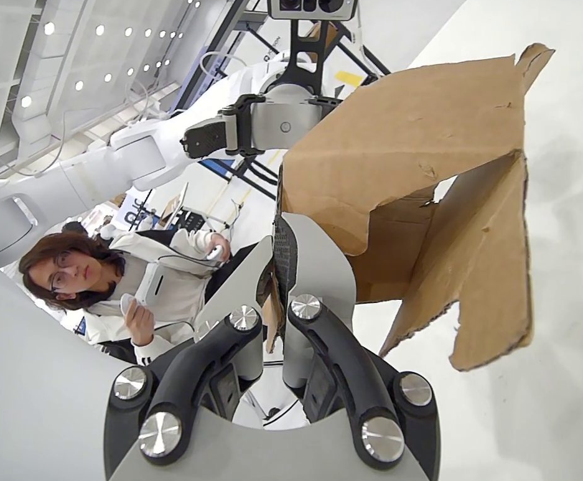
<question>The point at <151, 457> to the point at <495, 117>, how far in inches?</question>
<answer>5.5 inches.</answer>
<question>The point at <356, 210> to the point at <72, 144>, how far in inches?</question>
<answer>235.8 inches.</answer>
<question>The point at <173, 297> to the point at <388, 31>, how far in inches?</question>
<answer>105.7 inches.</answer>
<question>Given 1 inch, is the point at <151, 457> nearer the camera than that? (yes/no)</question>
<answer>No.</answer>
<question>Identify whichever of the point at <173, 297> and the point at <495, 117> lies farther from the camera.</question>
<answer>The point at <173, 297>.</answer>
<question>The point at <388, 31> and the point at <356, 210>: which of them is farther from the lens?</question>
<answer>The point at <388, 31>.</answer>
